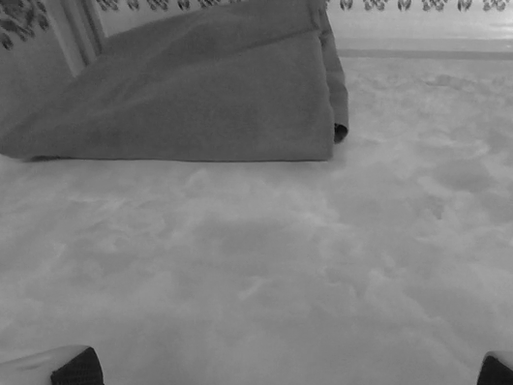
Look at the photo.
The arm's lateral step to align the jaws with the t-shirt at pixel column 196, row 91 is 6.6 cm to the left.
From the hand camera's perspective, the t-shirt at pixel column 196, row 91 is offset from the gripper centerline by 4.1 cm up.
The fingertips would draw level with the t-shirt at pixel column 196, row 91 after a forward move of 21.9 cm.
